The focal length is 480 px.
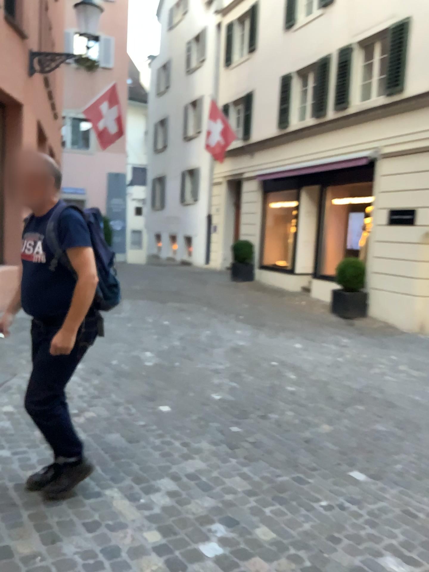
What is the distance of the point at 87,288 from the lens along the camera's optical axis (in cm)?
215

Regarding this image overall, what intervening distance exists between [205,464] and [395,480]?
1251 mm

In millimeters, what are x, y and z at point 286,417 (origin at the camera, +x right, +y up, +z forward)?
(602, -1149, 4023)

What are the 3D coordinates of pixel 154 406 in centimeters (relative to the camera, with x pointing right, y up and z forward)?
(-47, -101, 385)

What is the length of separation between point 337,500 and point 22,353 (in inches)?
132

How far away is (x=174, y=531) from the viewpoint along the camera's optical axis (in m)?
2.20

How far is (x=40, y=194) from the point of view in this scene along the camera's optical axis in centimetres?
222

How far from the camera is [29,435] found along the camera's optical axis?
9.94ft

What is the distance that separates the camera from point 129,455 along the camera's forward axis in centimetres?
291

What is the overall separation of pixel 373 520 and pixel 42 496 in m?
1.70

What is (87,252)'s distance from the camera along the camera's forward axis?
2.13m

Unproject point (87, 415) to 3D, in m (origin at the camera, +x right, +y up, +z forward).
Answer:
(-0.91, -0.97, 3.46)

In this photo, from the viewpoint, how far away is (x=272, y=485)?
2799 mm

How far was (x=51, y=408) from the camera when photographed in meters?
2.23

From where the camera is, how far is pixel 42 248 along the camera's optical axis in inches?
85.9

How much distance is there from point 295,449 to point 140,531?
4.98 feet

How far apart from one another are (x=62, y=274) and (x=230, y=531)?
1.42 meters
